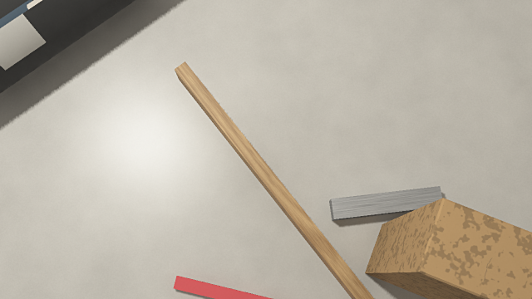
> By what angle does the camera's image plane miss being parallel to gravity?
about 78°
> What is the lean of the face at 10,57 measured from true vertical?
about 23°
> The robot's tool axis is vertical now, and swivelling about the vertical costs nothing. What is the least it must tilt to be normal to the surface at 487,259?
about 0°
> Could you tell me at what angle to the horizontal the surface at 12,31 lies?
about 46°
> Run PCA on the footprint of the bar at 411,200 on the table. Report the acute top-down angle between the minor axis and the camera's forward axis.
about 7°
